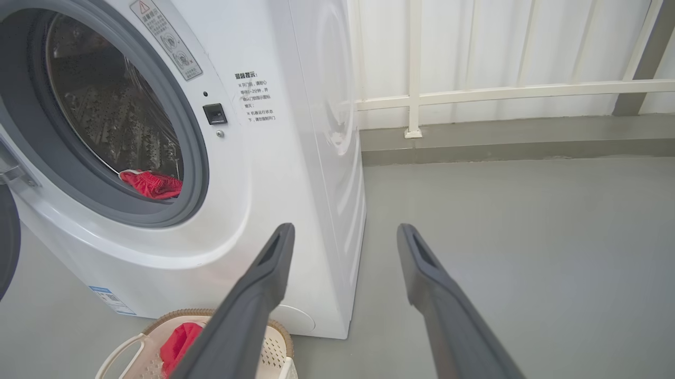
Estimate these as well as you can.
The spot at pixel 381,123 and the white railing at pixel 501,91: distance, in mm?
Approx. 427 mm

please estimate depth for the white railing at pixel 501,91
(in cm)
Approx. 88.3 cm

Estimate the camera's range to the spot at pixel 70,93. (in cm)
Approx. 40.6 cm

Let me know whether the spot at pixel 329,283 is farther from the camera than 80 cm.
No

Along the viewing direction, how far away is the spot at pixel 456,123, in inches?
Approx. 40.8 in

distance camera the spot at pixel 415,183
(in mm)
Approx. 849 mm

